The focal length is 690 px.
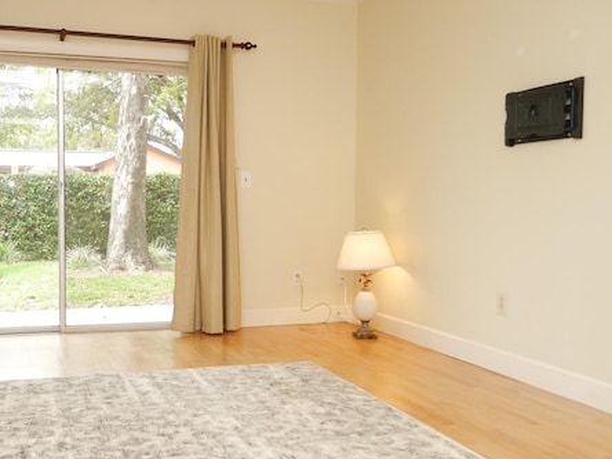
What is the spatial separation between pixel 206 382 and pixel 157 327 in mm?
1628

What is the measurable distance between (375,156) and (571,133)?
1.98m

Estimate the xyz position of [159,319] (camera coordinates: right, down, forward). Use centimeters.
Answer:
(-109, 66, 503)

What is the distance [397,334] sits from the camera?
15.7ft

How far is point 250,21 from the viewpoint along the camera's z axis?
5.09m

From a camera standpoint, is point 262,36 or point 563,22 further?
point 262,36

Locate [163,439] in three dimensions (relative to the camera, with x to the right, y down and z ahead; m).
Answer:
(-0.54, 0.79, 2.54)

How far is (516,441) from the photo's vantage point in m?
2.65

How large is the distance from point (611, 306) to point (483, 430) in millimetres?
855

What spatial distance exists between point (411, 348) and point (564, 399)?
1250mm

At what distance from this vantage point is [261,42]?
5.12 m

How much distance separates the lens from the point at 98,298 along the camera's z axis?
4867 millimetres

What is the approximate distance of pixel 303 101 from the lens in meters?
5.25

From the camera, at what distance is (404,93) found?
4.77 m

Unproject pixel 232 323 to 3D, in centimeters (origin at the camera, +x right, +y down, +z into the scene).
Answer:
(-52, 66, 485)

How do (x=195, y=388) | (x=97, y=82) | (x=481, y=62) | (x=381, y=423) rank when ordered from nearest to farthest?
(x=381, y=423), (x=195, y=388), (x=481, y=62), (x=97, y=82)

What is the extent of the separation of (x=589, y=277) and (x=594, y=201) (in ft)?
1.13

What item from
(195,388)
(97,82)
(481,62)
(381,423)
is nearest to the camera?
(381,423)

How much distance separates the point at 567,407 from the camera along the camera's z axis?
3168mm

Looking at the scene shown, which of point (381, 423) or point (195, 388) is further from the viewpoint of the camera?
point (195, 388)

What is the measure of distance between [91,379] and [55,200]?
1.78 meters

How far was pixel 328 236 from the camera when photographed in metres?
5.37
